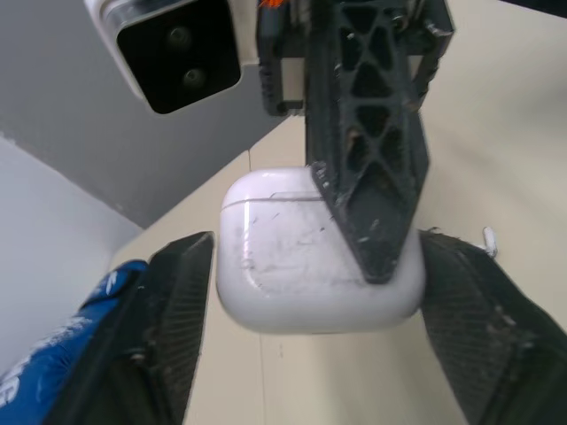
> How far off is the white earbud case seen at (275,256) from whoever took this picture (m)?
0.083 meters.
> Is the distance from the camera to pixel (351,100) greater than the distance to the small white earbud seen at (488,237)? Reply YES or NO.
NO.
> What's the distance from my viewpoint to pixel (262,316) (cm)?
8.1 centimeters.
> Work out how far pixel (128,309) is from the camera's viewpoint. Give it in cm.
6.4 centimeters.
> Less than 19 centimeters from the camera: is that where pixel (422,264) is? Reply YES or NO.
YES.
